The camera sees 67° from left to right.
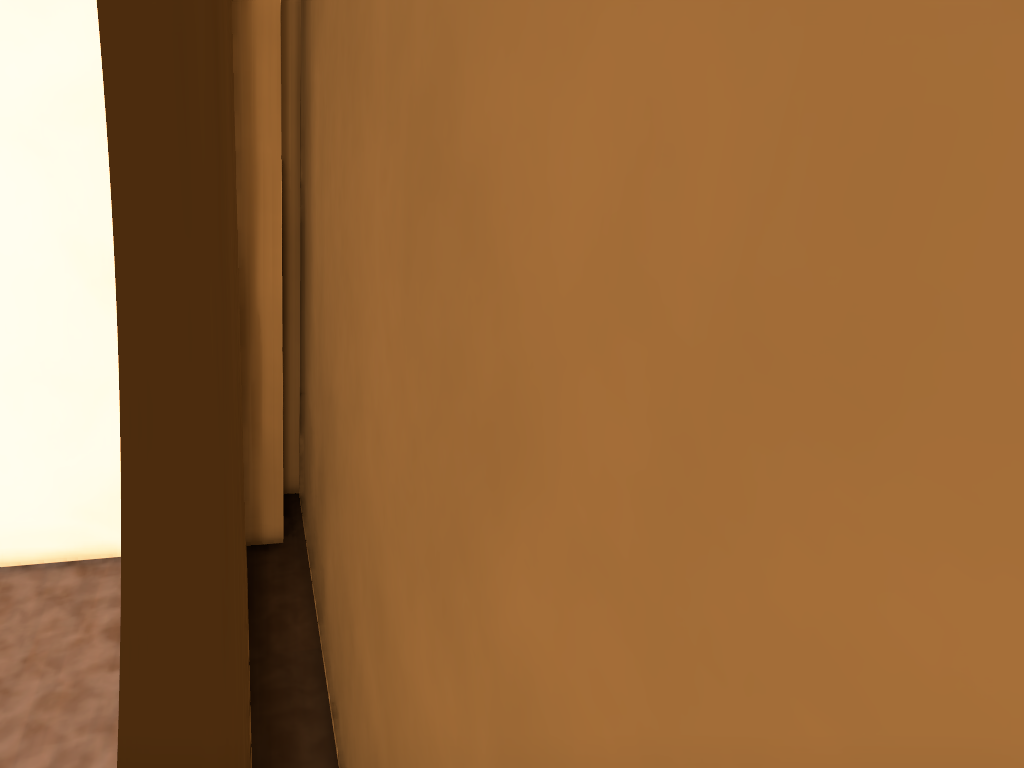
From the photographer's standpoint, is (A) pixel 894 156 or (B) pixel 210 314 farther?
(A) pixel 894 156

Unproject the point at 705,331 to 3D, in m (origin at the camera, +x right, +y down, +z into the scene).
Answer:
(0.056, -0.015, 0.225)

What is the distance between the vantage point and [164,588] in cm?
2.6

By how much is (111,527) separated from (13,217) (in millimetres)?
637

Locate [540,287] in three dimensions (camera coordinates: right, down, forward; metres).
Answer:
(0.013, -0.043, 0.348)

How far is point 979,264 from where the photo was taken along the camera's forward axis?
0.463 feet

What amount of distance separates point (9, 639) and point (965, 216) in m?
1.638

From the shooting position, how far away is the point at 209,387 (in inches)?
2.60

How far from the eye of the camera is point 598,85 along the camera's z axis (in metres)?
0.288

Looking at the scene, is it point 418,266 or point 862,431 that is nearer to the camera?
point 862,431

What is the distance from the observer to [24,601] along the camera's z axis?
146.6 cm

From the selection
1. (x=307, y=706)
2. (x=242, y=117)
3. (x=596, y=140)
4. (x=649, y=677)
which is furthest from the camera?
(x=242, y=117)

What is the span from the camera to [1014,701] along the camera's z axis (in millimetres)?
137

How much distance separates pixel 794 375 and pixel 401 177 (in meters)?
0.505

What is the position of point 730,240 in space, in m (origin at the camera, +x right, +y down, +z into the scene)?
(0.060, -0.039, 0.213)

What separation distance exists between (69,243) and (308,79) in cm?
51.8

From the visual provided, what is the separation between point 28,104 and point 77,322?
0.378 meters

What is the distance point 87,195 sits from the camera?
1.356 metres

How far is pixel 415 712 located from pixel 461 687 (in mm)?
166

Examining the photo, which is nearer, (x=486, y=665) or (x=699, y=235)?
(x=699, y=235)

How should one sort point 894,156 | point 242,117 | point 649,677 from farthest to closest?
1. point 242,117
2. point 649,677
3. point 894,156

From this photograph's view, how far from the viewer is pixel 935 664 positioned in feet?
0.500

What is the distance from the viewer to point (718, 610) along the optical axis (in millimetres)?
222
